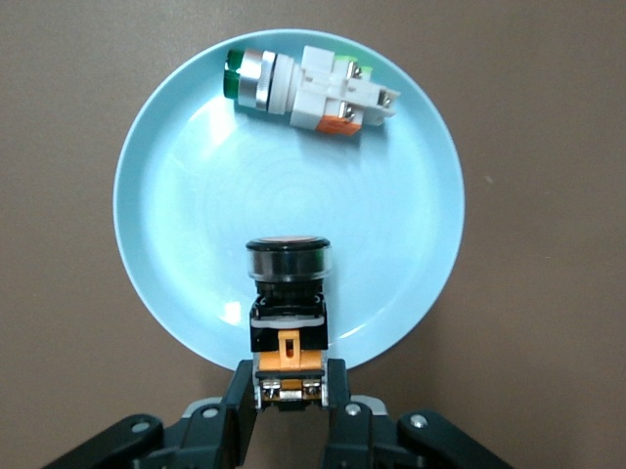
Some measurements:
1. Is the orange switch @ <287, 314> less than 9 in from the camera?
yes
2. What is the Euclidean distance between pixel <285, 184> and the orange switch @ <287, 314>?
3.5 in
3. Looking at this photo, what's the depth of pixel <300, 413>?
9.2 in
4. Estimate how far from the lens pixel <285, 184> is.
8.3 in
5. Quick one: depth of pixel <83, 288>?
8.1 in
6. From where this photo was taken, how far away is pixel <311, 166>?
8.3 in
